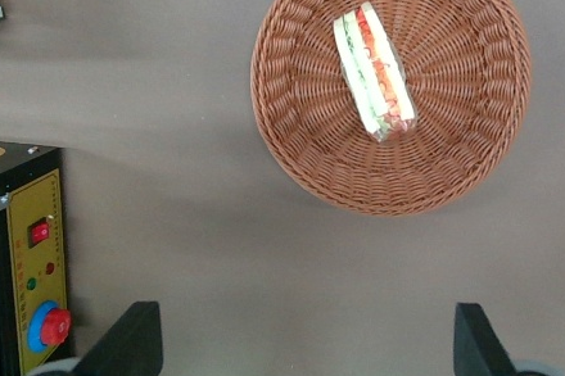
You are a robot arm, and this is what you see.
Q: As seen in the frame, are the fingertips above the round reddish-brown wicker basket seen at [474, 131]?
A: No.
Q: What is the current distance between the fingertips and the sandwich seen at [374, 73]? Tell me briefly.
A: Measured from the fingertips, the sandwich seen at [374, 73] is 33.9 centimeters away.
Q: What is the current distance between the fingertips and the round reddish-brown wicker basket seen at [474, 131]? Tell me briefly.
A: Measured from the fingertips, the round reddish-brown wicker basket seen at [474, 131] is 43.8 centimeters away.
